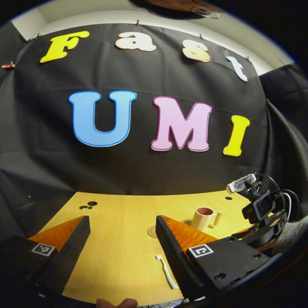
Could you estimate how far pixel (x=187, y=101) is from the camera (centimetres)?
Answer: 69.1 centimeters
Tell me the distance between the camera and pixel (x=233, y=216). Answer in centimetres.
Answer: 58.5 centimeters
Which one is more distant from the lens: pixel (x=123, y=151) or pixel (x=139, y=224)?
Answer: Pixel (x=123, y=151)
Distance, pixel (x=180, y=108) to pixel (x=139, y=224) (centimetres)?
Answer: 67.5 centimeters
From where this photo was taken, how far away is pixel (x=221, y=127) (centimetres)?
Answer: 77.5 centimeters
